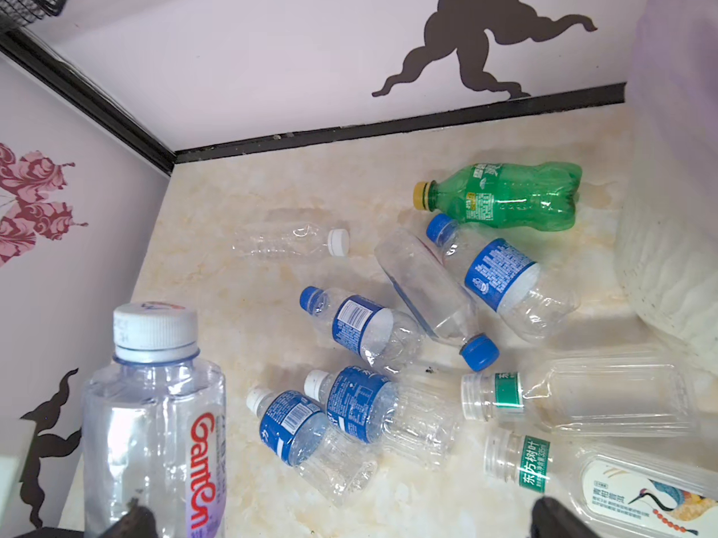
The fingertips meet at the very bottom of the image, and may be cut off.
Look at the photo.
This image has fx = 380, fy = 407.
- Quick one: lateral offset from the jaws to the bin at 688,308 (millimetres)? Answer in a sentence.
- Seen from the wrist camera, the bin at 688,308 is offset from the fingertips by 231 mm to the right.
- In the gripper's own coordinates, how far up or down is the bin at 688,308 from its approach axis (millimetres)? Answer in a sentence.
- For the arm to point straight at the bin at 688,308, its up/down shift in the gripper's frame is 30 mm down.
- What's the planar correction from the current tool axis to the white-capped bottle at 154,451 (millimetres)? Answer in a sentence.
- To center the white-capped bottle at 154,451 on the tool axis, the gripper moves 72 mm to the left and 29 mm down.
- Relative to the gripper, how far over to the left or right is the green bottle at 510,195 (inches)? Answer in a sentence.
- The left/right displacement of the green bottle at 510,195 relative to the tool tip is 6.5 in to the right.
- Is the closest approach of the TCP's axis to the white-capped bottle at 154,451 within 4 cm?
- no
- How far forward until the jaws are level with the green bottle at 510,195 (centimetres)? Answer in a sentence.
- Only counting the approach direction, the green bottle at 510,195 is forward of the fingertip plane by 30.8 cm.
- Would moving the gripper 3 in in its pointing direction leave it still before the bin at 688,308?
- yes
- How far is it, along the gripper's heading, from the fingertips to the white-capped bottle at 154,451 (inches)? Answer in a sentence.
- Ignoring sideways offset, the white-capped bottle at 154,451 is ahead of the fingertips along the tool axis by 1.9 in.
